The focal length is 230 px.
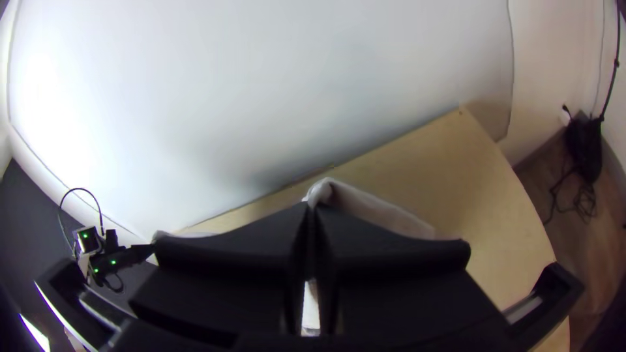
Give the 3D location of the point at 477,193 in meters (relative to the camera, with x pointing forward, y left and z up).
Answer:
(0.343, -0.323, -0.087)

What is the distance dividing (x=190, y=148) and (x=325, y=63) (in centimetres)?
41.1

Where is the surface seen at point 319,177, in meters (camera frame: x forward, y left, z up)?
(0.599, -0.021, -0.077)

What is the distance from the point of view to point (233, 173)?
0.63m

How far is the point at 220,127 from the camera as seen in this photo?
1.678ft

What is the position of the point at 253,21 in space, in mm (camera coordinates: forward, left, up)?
(357, 108, 236)

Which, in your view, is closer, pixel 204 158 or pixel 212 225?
pixel 204 158

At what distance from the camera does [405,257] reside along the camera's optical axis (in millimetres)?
37

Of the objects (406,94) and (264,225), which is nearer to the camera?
(264,225)

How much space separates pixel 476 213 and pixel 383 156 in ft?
0.87

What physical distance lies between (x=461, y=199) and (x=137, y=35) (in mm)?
738

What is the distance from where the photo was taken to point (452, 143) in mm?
437

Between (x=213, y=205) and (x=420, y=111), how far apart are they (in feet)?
2.40

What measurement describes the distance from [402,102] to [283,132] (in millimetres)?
299

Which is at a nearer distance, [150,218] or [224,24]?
[224,24]

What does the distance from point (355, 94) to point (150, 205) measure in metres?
0.86

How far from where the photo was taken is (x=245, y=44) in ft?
1.26

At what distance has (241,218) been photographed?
0.67 meters

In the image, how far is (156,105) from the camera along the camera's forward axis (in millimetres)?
438

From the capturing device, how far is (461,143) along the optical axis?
1.392ft

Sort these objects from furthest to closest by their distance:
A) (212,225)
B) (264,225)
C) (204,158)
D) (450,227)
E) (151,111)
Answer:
1. (212,225)
2. (204,158)
3. (151,111)
4. (450,227)
5. (264,225)

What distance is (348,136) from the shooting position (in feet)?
1.87

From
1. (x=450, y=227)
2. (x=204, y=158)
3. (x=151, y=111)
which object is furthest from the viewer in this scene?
(x=204, y=158)
